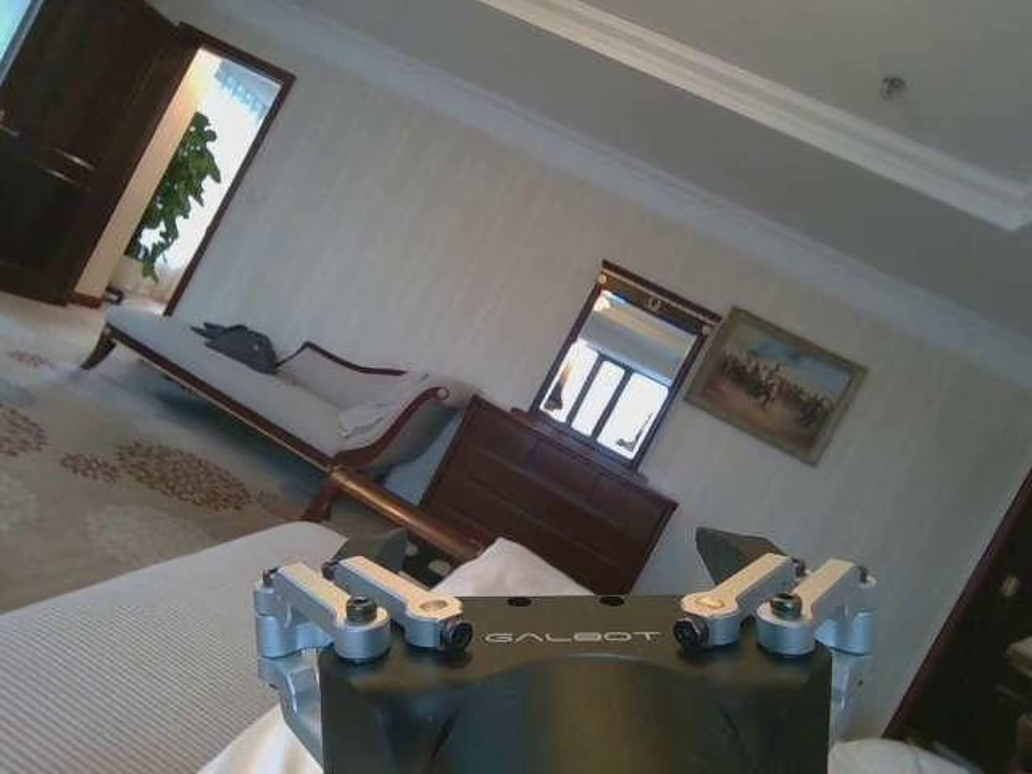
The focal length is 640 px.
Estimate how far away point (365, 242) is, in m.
3.89
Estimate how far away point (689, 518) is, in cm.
354.7
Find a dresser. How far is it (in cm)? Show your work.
Location: (518, 482)
Edges: (449, 448), (648, 556)
Size in pixels = √((648 − 449)² + (556 − 448)²) = 226 px
Real size ≈ 113.1 cm
Distance = focal length × real size ÷ size in pixels = 640 × 113.1 ÷ 226 = 320.3 cm
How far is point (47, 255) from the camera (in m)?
3.96
